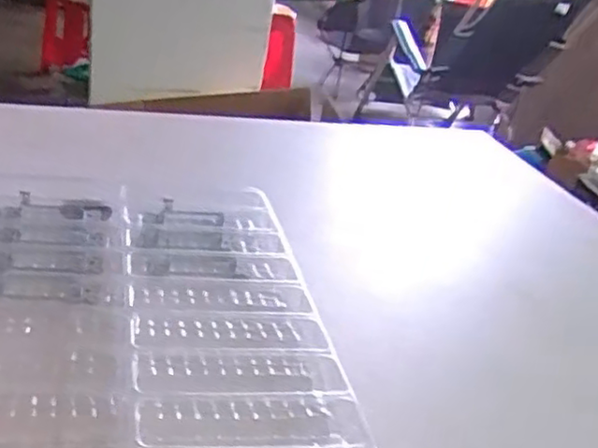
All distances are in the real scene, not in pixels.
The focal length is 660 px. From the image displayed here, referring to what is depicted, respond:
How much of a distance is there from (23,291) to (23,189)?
0.577 ft

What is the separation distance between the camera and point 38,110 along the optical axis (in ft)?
3.303

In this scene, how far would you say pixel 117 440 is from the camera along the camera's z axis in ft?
1.485

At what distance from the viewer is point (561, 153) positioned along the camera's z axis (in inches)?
94.97

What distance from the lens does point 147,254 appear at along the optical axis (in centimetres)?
66.2

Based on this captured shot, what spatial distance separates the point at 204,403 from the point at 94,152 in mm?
596

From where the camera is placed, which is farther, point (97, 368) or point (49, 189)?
point (49, 189)

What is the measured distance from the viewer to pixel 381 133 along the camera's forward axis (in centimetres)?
115.7

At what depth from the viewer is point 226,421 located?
0.488 meters

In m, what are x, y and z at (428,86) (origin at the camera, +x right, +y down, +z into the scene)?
(0.480, -0.517, 2.737)

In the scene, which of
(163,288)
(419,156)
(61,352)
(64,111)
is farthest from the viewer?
(419,156)

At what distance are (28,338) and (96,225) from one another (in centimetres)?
20.0

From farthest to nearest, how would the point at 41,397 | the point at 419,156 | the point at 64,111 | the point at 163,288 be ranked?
1. the point at 419,156
2. the point at 64,111
3. the point at 163,288
4. the point at 41,397

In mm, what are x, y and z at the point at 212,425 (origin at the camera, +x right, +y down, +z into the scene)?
(-64, 152, 486)

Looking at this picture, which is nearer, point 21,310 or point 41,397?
point 41,397

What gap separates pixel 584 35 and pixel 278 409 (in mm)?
2233

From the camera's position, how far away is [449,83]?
2597 mm

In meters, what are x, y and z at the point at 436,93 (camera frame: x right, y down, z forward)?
(0.511, -0.491, 2.736)

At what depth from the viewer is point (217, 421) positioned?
487 millimetres

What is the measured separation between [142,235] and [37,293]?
15.1cm

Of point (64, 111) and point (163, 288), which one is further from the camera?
point (64, 111)

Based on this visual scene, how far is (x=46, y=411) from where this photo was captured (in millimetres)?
458

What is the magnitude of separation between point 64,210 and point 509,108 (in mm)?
2245
